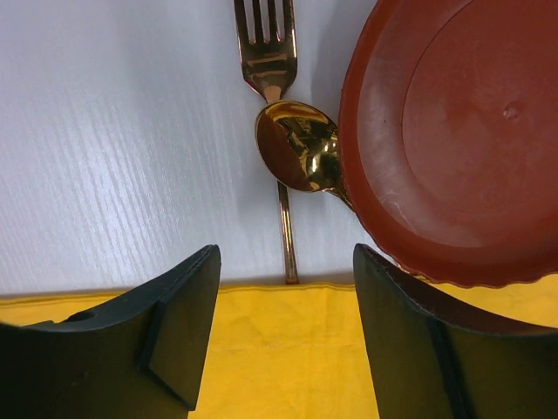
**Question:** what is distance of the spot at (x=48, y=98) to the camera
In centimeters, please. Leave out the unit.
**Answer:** 14.3

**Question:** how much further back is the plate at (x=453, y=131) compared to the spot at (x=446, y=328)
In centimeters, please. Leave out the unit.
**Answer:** 9.8

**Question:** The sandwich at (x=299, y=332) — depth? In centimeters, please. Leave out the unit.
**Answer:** No sandwich visible

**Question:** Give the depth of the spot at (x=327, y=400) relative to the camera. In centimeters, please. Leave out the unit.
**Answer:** 22.7

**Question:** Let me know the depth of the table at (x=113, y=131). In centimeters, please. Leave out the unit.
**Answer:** 15.1

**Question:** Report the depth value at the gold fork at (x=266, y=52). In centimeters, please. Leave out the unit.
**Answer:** 14.1

